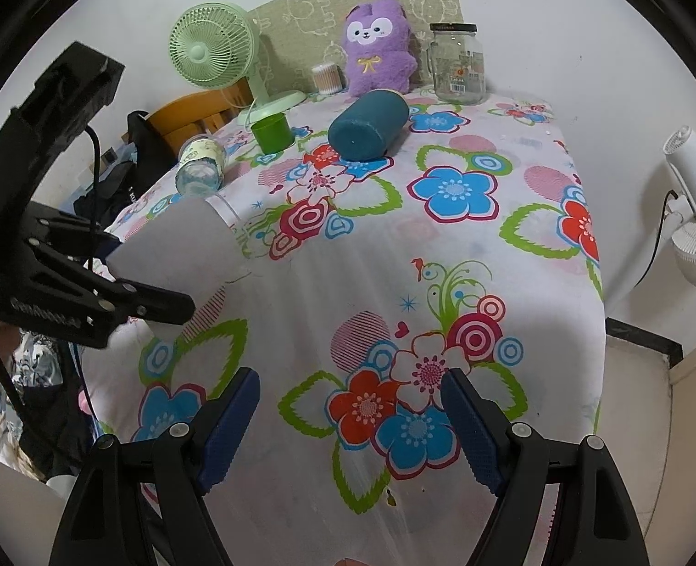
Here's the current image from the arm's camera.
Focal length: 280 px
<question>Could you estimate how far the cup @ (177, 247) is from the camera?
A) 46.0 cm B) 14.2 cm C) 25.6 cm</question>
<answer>B</answer>
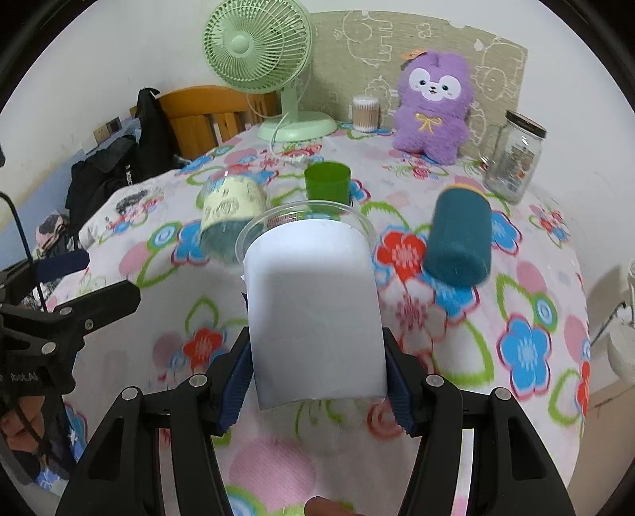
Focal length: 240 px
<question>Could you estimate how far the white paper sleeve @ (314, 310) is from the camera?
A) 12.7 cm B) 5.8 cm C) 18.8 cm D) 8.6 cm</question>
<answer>D</answer>
